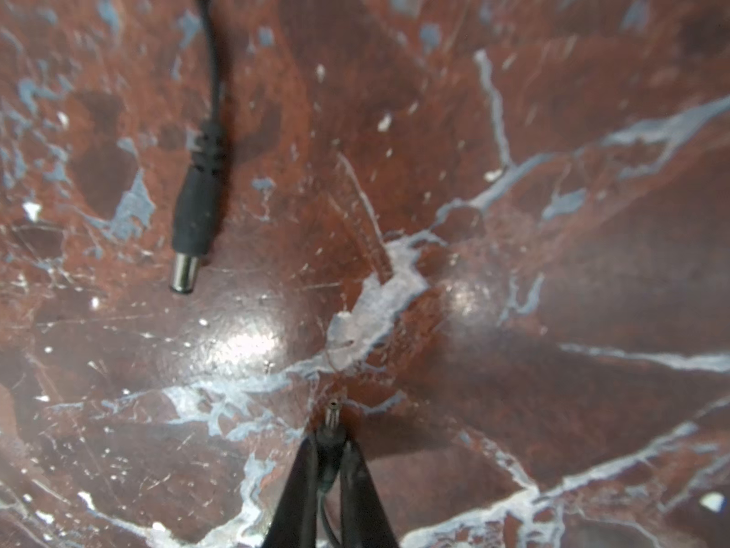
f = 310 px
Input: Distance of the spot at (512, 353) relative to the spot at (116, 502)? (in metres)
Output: 0.149 m or so.
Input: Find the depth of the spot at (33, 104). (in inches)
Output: Roughly 2.2 in.
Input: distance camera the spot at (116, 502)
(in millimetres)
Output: Its depth is about 107 mm.
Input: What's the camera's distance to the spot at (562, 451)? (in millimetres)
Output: 95 mm from the camera.
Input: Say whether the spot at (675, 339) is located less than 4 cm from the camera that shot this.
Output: No
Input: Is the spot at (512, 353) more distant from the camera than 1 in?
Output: Yes
